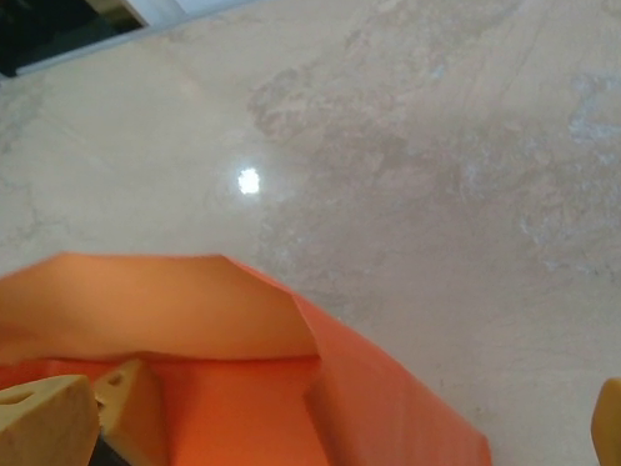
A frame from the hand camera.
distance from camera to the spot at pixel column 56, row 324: 0.170 m
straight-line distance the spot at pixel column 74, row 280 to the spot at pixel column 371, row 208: 0.237 m
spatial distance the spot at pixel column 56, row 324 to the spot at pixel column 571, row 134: 0.304 m
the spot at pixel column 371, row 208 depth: 0.352 m
